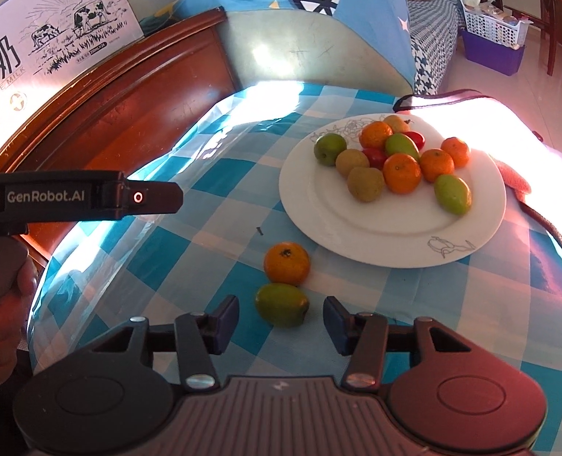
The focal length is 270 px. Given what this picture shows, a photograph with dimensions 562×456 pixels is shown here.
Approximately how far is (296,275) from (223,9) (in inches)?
18.02

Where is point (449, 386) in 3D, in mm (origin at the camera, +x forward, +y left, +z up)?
(47, -40, -37)

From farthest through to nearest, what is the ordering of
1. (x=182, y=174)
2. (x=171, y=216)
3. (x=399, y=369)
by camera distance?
(x=182, y=174)
(x=171, y=216)
(x=399, y=369)

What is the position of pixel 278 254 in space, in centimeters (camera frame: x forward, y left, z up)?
(17.7, 0.1, -1.7)

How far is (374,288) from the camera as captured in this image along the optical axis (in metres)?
0.168

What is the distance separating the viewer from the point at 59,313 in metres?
0.232

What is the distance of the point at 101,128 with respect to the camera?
28.5 cm

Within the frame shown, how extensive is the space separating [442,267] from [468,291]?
0.026 m

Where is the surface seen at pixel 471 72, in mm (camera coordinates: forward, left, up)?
(1018, -1026, 850)

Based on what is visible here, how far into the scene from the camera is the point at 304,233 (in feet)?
0.633

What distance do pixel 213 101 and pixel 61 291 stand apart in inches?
15.25

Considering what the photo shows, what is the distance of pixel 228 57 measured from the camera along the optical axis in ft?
1.412

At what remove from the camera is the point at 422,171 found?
0.664ft

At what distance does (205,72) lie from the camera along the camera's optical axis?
0.397 m

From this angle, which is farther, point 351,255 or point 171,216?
point 171,216

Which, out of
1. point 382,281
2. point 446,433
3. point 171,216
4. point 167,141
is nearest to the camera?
point 446,433

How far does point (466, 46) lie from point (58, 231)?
6.345 ft

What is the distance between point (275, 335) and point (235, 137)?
27.1 centimetres

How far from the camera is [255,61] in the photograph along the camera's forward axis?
0.416 metres

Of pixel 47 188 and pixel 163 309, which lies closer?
pixel 47 188

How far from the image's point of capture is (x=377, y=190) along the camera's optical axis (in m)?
0.199

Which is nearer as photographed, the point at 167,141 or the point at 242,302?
the point at 242,302

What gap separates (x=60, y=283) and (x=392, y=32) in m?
0.543
